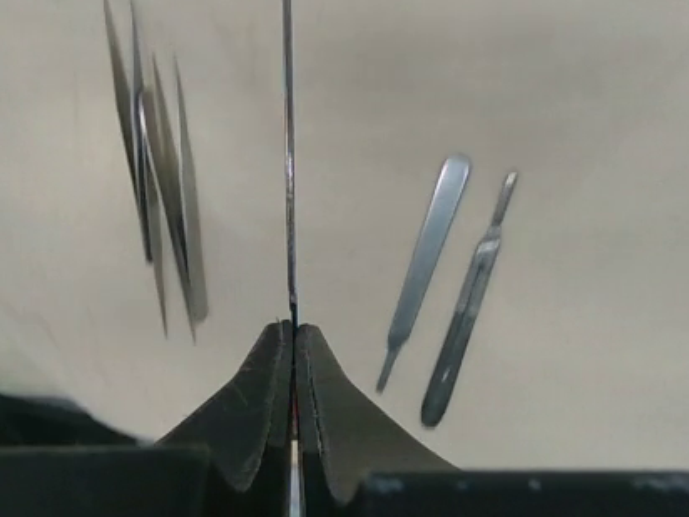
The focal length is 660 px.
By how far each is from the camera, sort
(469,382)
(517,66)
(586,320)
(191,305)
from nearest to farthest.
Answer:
(517,66) → (586,320) → (469,382) → (191,305)

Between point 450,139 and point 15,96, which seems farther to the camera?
point 15,96

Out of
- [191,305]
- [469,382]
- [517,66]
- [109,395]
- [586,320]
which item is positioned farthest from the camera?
[109,395]

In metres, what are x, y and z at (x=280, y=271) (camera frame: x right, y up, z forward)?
(-0.031, -0.007, 0.317)

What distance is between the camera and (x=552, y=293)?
28.5 cm

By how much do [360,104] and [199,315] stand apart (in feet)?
0.462

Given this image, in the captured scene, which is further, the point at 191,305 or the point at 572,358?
the point at 191,305

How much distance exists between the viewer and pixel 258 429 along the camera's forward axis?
0.086 meters

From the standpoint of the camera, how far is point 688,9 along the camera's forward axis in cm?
23.2

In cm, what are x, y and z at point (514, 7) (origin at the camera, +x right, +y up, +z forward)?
(6.2, 9.2, 24.5)

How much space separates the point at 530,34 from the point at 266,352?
0.181 meters

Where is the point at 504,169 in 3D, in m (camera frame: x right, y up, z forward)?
(0.064, 0.036, 0.270)

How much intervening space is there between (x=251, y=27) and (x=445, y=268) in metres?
0.133

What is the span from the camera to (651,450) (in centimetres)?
30.2

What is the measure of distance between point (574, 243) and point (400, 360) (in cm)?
9.7

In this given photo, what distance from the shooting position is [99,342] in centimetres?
36.7

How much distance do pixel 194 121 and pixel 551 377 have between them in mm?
199

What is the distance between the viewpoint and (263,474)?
0.219ft

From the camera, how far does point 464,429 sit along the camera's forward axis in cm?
32.4

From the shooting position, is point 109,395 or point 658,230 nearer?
point 658,230

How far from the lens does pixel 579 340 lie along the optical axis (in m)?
0.291

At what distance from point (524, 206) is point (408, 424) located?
0.126m

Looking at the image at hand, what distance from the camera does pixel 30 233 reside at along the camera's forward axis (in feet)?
1.150
